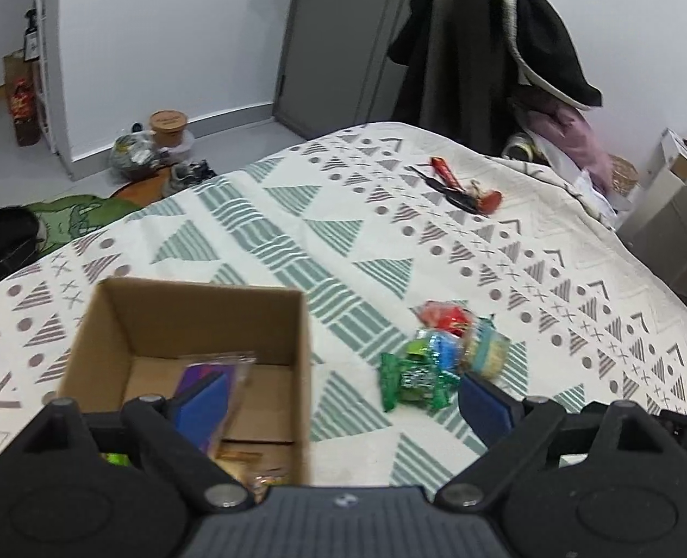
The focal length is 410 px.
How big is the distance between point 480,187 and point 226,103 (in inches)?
49.59

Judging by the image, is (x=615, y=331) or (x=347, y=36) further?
(x=347, y=36)

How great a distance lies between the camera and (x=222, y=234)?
0.454 meters

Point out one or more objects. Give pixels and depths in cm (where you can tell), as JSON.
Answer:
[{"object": "open cardboard box", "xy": [187, 309], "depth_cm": 27.8}, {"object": "purple packet", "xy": [204, 380]}, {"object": "green packet", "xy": [413, 380], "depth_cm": 32.9}, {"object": "grey door", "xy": [334, 16], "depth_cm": 130.0}, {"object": "round biscuit pack", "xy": [486, 353], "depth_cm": 35.4}, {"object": "patterned bedspread", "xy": [459, 223], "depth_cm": 55.8}]

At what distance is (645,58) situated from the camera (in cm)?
69.2

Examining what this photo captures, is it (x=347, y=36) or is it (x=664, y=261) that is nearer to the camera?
(x=664, y=261)

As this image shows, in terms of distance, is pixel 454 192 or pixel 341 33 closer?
pixel 454 192

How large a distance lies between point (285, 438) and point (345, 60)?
1433 millimetres

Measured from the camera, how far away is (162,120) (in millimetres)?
1223

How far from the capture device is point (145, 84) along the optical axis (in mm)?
1170

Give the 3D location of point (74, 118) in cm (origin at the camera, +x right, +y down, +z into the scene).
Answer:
(-89.0, -53.0, 104.2)

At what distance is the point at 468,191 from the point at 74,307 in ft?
1.846

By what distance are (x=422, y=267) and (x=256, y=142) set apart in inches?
51.21

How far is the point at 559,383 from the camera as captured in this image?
1.238 ft

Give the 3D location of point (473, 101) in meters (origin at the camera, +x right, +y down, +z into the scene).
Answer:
(0.246, -0.336, 0.688)

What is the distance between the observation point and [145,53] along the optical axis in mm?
1091

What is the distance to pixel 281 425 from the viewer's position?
11.62 inches

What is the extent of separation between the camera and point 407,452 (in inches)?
12.08
